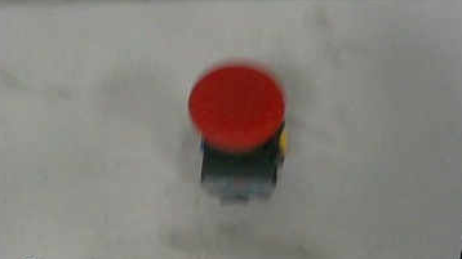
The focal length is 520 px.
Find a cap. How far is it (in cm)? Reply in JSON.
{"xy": [236, 102], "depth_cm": 20.2}
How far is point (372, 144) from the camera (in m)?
0.269
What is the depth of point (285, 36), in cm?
30.2
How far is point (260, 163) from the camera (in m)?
0.231
